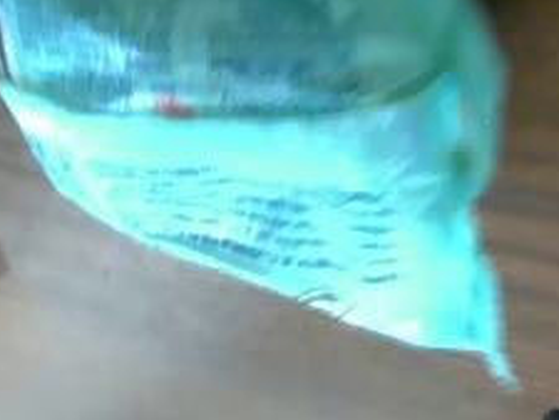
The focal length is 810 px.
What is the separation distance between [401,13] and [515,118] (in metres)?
0.040

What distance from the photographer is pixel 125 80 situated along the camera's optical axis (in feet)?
0.387

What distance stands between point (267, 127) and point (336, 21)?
0.69 inches

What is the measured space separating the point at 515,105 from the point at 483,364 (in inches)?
2.43

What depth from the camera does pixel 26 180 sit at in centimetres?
24.9

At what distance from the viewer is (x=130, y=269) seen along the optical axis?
24.0cm

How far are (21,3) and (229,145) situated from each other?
0.043 m

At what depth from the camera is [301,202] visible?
11.7cm

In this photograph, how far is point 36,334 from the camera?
0.303 metres

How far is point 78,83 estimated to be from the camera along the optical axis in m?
0.122

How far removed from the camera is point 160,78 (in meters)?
0.115

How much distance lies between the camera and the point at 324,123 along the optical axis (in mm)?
107

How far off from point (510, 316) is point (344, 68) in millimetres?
79

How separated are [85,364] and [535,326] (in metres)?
0.179

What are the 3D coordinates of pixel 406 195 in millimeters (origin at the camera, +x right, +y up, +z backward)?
(17, 2, -113)

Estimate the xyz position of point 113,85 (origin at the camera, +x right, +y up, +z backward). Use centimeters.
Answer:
(-2.5, 1.9, -11.9)

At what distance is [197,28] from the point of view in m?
0.115

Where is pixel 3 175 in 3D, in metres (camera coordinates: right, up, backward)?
(-0.090, 0.011, -0.255)
